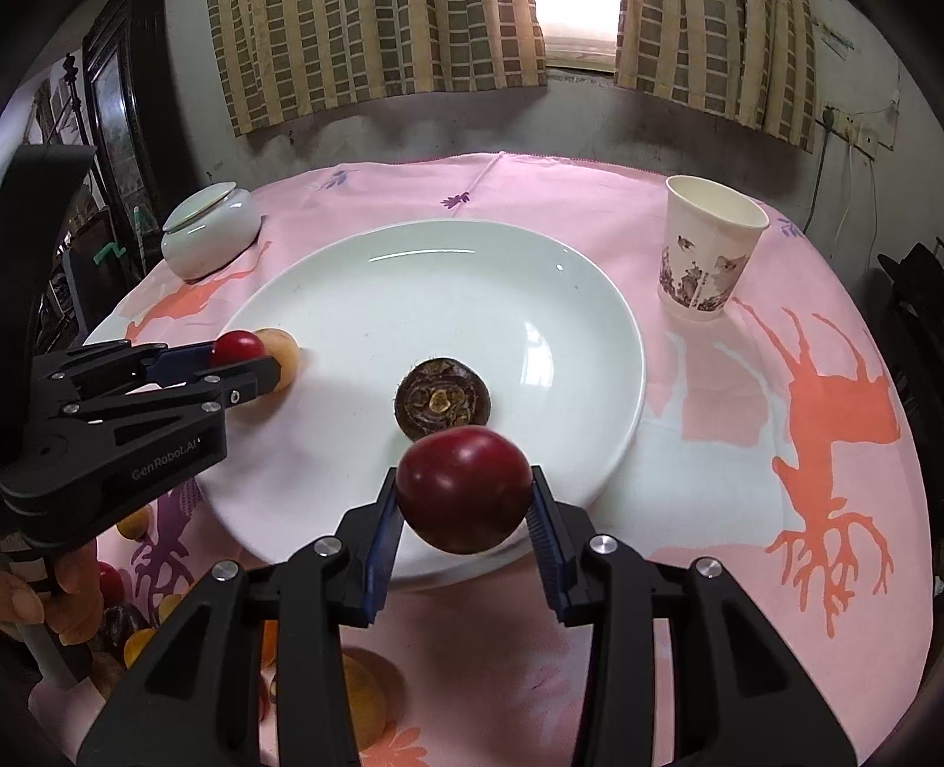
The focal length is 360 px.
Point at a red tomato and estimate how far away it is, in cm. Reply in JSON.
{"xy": [464, 480], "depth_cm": 9.4}
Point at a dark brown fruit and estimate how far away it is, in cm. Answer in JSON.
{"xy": [441, 395], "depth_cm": 16.0}
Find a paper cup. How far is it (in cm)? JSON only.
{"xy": [713, 225], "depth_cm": 15.3}
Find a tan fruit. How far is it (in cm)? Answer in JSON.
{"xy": [280, 344], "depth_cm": 18.9}
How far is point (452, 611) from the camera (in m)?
0.13
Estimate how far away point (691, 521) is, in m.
0.13
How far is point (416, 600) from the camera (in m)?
0.13
